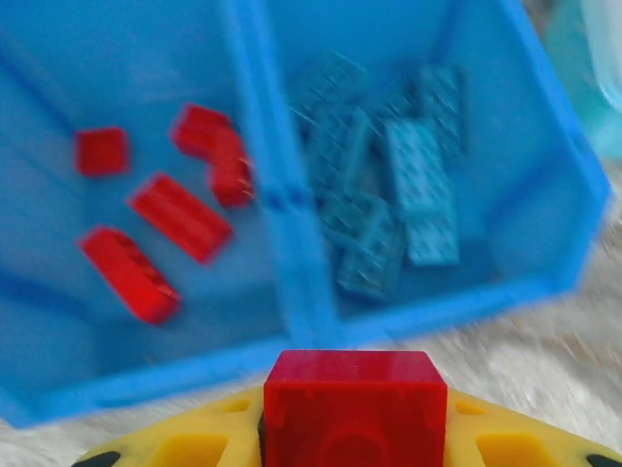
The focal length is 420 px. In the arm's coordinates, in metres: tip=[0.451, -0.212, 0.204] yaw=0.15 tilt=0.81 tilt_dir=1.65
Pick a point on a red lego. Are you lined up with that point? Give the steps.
Red lego: pixel (353, 409)
Going straight down, the gripper lands at: (351, 412)
Error right in the picture ≈ -0.001 m
Error up in the picture ≈ 0.000 m
Picture right, in the arm's axes = (cos(yaw), sin(yaw)) = (cos(0.15), sin(0.15)) = (0.989, 0.149)
Picture up, in the arm's axes = (-sin(yaw), cos(yaw)) = (-0.149, 0.989)
Move = error right × picture right + error up × picture up = -0.001 × (0.989, 0.149) + 0.000 × (-0.149, 0.989) = (-0.001, 0.000) m
Goal = tip + move = (0.451, -0.212) + (-0.001, 0.000) = (0.450, -0.212) m
Length of the move = √((-0.001)² + 0.000²) = 0.001 m
Lined up (within 0.02 m)? 0.001 < 0.02, so yes
